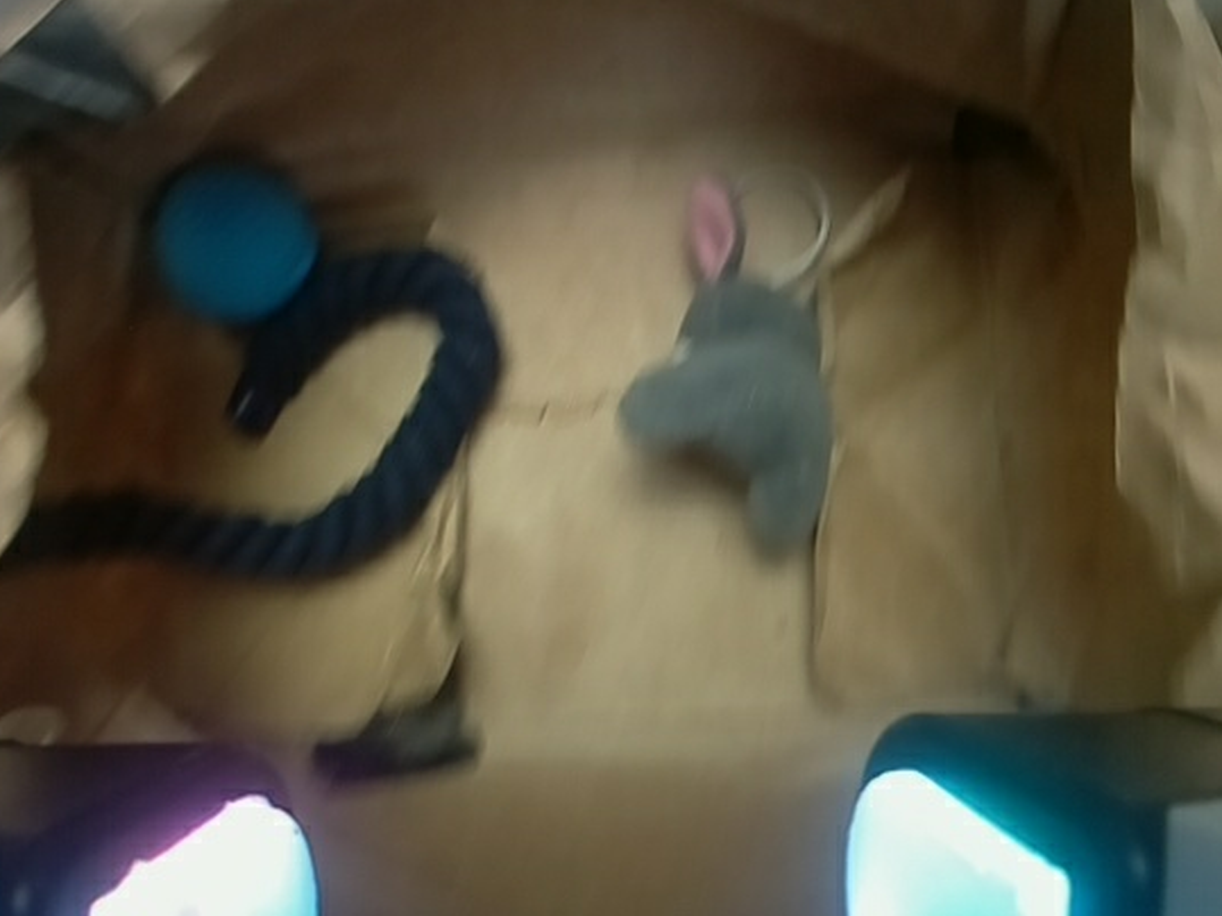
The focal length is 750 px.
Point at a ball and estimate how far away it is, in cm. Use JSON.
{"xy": [230, 232], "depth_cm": 19.3}
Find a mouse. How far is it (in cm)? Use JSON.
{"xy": [753, 393], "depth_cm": 17.2}
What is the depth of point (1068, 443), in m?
0.199
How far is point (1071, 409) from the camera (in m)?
0.197
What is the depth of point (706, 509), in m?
0.217
